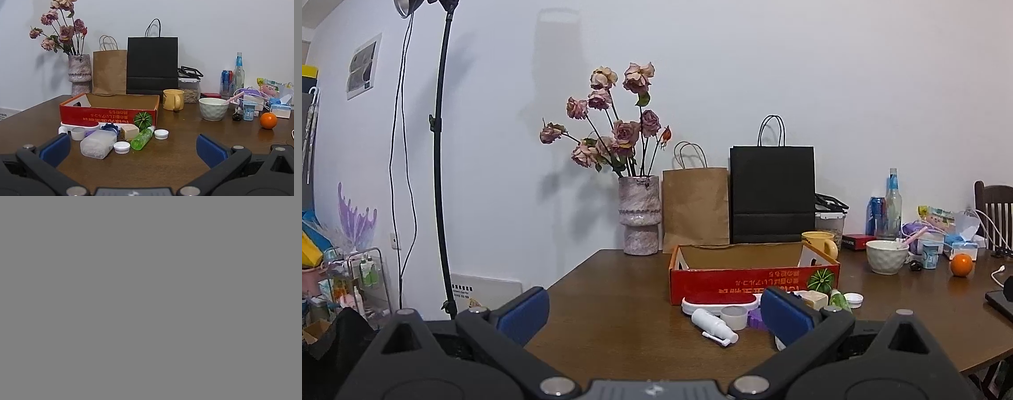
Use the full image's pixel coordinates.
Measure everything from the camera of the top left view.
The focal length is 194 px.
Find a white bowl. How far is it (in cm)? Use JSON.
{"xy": [213, 108], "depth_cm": 65.3}
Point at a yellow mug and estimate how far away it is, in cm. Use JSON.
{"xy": [173, 99], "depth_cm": 81.6}
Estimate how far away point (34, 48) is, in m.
1.187
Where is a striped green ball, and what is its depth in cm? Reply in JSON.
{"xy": [142, 120], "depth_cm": 59.7}
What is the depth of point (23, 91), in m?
1.266
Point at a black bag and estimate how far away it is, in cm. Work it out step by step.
Location: (152, 65)
Edge pixels: (127, 57), (177, 57)
Size in pixels = 177 - 127 = 50 px
Real size ≈ 25.3 cm
Depth = focal length × real size / size in pixels = 194 × 25.3 / 50 = 98.2 cm
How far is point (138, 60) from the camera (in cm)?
96.0
